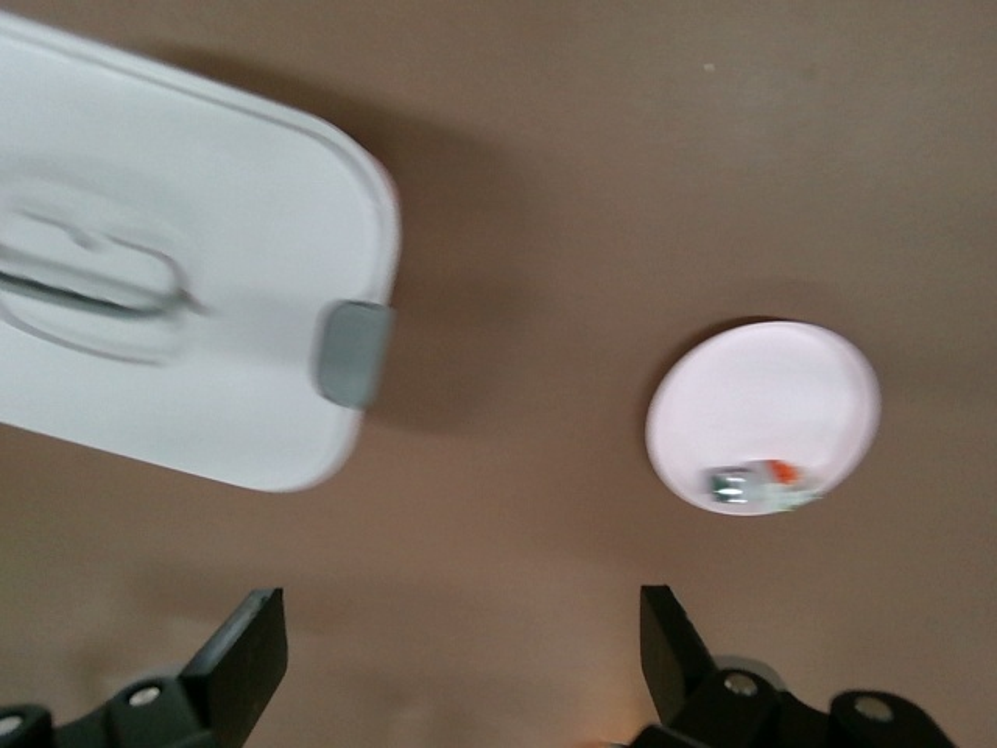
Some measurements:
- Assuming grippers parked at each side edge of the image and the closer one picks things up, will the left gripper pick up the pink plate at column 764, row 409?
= no
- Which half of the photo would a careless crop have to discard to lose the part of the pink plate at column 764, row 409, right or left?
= right
